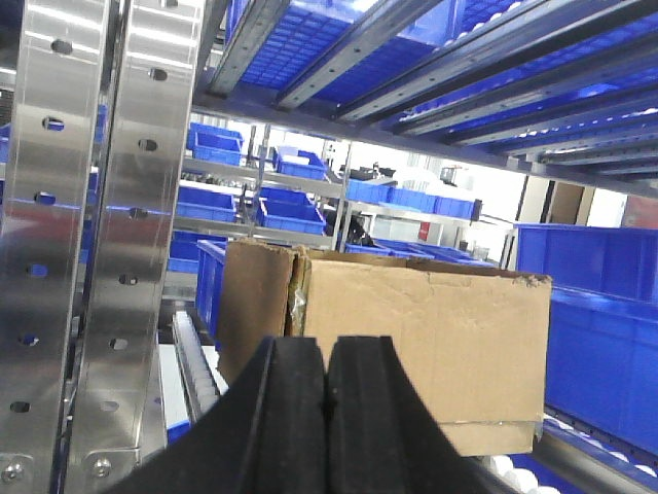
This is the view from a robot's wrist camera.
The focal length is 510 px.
How much distance separates the camera from the top box @ (412, 341)? Report lengths in centimeters. Format: JSON
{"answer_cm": 53.3}
How much distance separates the camera from pixel (487, 58)? Report lengths in centimeters. Format: JSON
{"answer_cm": 71.8}
How much distance separates the camera from pixel (405, 472)? Report lengths in centimeters. Format: JSON
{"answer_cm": 7.1}
How much distance separates the camera from pixel (587, 60)? Report lengths in centimeters. Format: JSON
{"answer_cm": 72.8}
How much distance separates the camera from pixel (499, 22)? Report lengths in centimeters. Format: JSON
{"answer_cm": 65.6}
How much distance separates the camera from pixel (242, 247)? Report lengths in centimeters. Format: JSON
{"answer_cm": 67.4}
What's the range from the camera to pixel (619, 69)? Report lengths in centimeters. Format: JSON
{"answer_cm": 71.1}
camera to pixel (243, 99) distance pls
Report lengths in centimeters. Format: JSON
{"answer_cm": 97.9}
